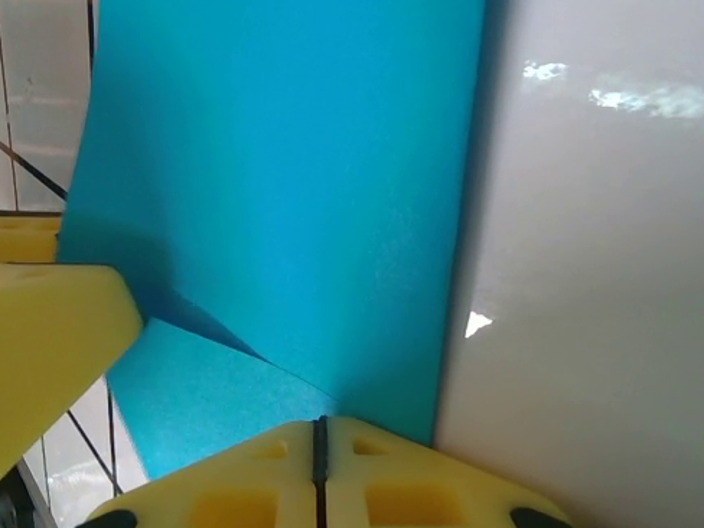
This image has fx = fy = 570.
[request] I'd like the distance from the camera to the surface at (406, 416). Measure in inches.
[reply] 3.4 in.
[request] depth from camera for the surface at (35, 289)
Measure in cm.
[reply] 9.4 cm.
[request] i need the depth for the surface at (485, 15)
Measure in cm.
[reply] 6.4 cm.
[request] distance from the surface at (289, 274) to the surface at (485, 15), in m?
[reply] 0.049 m.
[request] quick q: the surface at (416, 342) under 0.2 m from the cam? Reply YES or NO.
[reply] YES.
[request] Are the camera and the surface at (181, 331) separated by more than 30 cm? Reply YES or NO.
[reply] NO.
